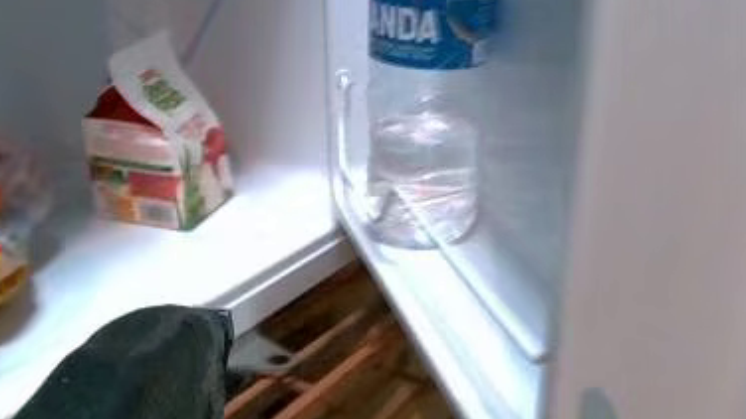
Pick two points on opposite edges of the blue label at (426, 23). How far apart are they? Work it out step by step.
True size: about 6.2 cm
Edges: (370, 12), (486, 35)
Size in the image = sqrt((486 - 370)^2 + (35 - 12)^2) = 118 px
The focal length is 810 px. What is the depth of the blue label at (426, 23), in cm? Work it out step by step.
Depth = focal length * true size / size in the image = 810 * 6.2 / 118 = 42.6 cm
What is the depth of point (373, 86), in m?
0.443
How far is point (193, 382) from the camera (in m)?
0.086
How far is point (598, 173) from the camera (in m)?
0.219
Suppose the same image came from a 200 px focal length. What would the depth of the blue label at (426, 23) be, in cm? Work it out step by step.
Depth = focal length * true size / size in the image = 200 * 6.2 / 118 = 10.5 cm
